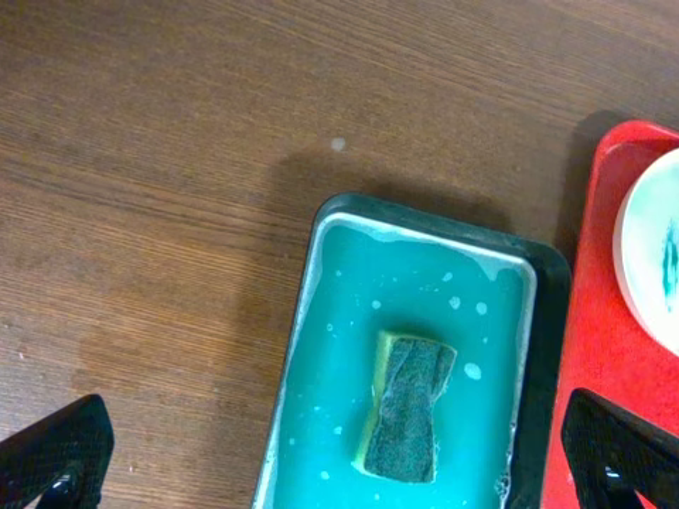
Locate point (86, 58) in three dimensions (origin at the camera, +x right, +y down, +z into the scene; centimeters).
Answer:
(-17.7, -13.8, 32.1)

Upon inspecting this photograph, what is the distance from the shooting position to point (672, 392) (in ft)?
1.207

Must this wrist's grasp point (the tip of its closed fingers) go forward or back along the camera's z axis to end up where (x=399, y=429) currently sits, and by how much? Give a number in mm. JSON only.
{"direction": "forward", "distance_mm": 208}

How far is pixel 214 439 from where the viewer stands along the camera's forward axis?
30.2 centimetres

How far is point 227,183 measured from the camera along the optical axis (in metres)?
0.327

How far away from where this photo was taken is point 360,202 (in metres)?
0.321

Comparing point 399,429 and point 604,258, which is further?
point 604,258

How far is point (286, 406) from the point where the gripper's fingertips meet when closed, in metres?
0.222

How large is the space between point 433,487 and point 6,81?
1.319 feet

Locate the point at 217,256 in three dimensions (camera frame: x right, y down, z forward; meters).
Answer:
(-0.085, 0.002, 0.319)

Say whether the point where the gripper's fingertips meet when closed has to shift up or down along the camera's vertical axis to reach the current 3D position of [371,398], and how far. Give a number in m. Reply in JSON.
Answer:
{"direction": "down", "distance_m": 0.064}

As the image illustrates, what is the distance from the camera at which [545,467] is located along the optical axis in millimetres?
317

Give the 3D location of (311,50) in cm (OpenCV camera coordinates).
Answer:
(-2.1, -15.8, 35.5)

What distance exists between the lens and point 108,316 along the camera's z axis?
0.300 metres

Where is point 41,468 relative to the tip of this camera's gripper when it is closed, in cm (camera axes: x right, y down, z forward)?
(-4.8, 0.1, -2.2)

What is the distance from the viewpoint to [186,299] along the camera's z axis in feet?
1.020

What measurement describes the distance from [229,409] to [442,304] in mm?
164

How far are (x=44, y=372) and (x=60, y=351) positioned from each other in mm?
15

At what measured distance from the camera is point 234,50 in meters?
0.343

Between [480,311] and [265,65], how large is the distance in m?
0.244

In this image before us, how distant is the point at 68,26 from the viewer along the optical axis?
32.2 cm

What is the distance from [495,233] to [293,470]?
213 mm

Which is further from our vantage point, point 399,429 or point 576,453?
point 399,429

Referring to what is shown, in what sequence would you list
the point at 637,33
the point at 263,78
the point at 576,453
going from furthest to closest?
1. the point at 637,33
2. the point at 263,78
3. the point at 576,453

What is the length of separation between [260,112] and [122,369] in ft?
0.665

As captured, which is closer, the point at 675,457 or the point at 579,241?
the point at 675,457

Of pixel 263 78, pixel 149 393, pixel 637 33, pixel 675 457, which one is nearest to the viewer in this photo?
pixel 675 457
